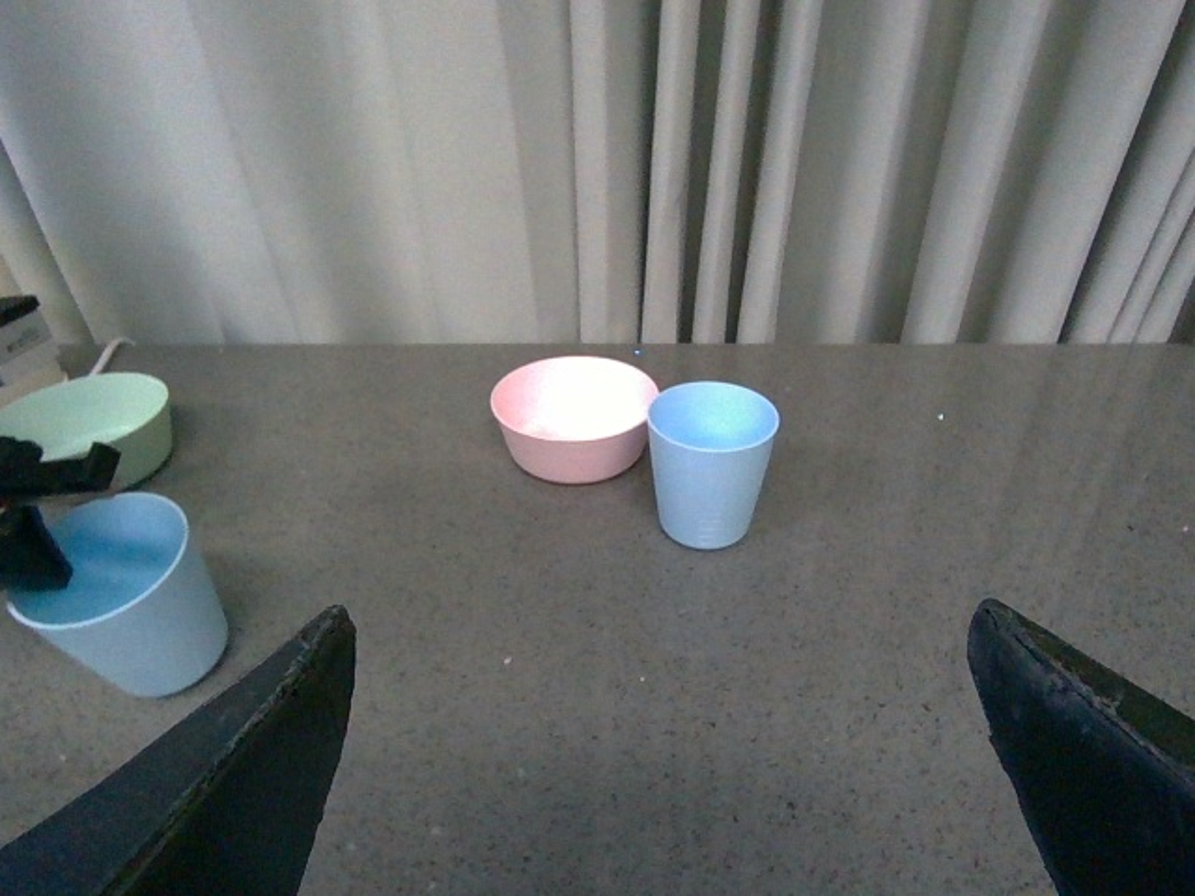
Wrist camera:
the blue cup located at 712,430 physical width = 7 cm
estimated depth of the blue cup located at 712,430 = 48 cm
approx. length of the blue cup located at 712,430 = 10 cm
